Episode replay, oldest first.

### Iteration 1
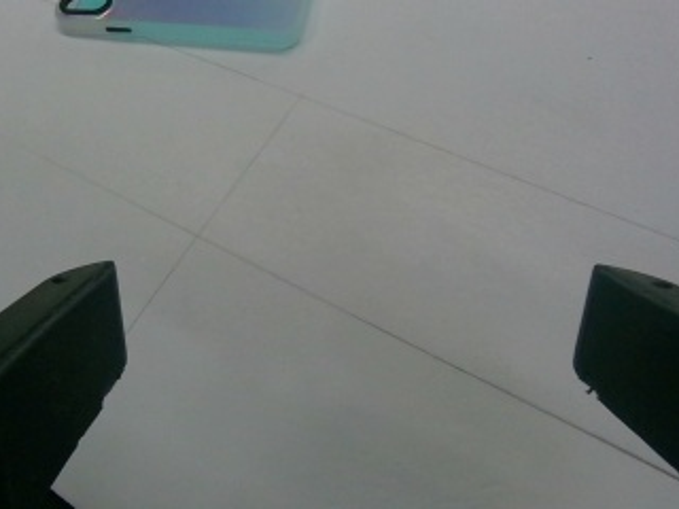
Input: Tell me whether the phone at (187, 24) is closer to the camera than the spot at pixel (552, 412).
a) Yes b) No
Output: b)
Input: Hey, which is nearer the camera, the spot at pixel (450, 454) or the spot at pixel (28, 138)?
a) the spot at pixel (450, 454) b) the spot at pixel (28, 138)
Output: a)
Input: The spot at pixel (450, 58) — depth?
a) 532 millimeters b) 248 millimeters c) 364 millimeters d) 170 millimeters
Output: b)
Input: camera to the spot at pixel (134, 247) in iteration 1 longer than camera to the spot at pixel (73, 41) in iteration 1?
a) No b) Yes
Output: a)

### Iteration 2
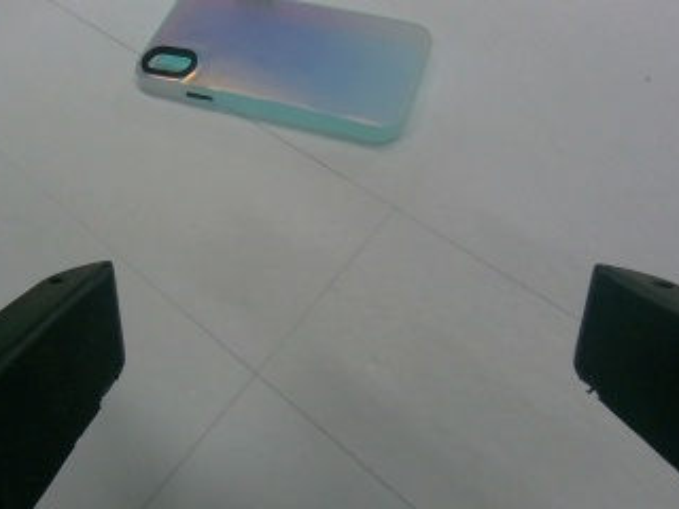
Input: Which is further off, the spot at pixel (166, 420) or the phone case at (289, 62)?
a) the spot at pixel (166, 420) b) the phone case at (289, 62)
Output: b)
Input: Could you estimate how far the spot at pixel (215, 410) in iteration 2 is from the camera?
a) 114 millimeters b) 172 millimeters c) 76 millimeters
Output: b)
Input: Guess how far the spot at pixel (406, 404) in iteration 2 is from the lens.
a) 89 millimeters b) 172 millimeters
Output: b)
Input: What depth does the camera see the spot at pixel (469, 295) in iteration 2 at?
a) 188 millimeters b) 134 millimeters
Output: a)
